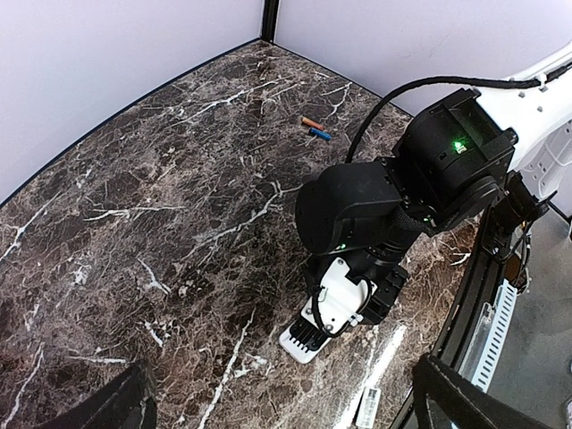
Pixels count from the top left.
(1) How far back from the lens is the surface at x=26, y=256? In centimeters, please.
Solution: That's 37 cm.
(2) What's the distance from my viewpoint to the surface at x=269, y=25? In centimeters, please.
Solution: 79 cm or so.
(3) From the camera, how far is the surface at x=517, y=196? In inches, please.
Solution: The depth is 17 in.
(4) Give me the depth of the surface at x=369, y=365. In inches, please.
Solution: Roughly 14 in from the viewpoint.
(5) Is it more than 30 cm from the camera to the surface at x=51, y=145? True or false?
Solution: True
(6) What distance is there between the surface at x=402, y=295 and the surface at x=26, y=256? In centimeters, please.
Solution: Close to 59 cm.
